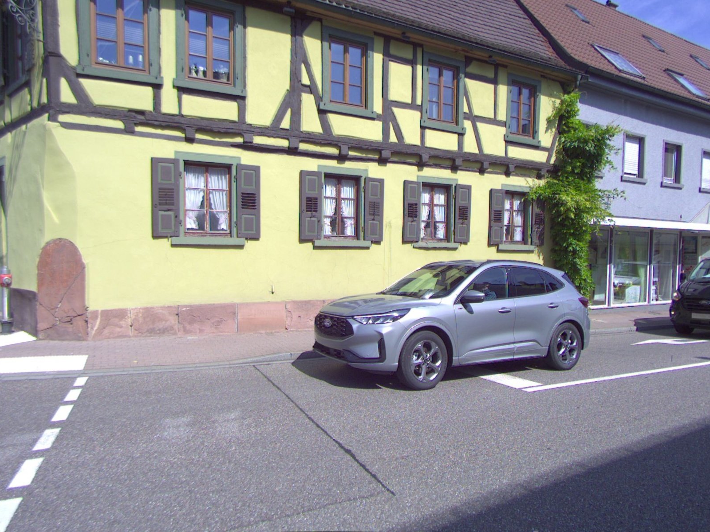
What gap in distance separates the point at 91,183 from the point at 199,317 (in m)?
2.92

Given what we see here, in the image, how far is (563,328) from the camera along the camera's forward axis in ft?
22.8

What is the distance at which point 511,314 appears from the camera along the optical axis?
624 centimetres

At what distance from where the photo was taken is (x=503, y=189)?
39.8 ft

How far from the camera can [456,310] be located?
5.73 m

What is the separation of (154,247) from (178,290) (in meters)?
0.88

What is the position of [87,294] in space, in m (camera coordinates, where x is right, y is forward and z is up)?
(-4.60, 7.27, -0.46)

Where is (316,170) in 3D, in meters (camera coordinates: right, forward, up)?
(-0.83, 9.21, 1.95)

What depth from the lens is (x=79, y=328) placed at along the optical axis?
7.20 meters

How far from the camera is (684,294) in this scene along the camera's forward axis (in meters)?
11.1

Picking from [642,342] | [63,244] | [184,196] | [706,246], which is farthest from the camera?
[706,246]

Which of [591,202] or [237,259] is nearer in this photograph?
[237,259]

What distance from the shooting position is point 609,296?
14597 millimetres

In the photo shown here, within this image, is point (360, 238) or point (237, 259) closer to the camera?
point (237, 259)

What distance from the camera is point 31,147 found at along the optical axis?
7.24m

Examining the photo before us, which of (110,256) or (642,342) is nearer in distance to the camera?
(110,256)

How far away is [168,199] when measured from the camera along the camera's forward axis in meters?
7.86

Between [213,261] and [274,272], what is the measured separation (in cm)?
126

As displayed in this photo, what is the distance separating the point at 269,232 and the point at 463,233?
5.07m

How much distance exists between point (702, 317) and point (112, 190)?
1300 centimetres

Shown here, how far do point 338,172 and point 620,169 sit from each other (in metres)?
10.3

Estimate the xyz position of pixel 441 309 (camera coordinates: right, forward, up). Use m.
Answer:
(1.10, 5.63, -0.53)

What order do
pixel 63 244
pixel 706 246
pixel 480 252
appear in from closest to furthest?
pixel 63 244
pixel 480 252
pixel 706 246
